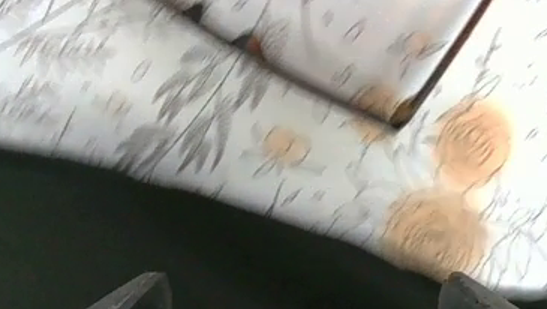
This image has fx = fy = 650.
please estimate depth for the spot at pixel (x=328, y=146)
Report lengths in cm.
Approximately 25.2 cm.

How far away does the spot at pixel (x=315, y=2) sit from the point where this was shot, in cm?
It's 25.0 cm away.

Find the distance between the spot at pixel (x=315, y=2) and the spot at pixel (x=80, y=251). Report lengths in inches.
Roughly 5.3 in in a straight line.

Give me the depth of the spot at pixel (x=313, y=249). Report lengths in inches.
I'd estimate 9.8 in.

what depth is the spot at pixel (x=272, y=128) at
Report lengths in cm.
About 25.6 cm from the camera.

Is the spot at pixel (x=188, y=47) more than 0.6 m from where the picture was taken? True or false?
false

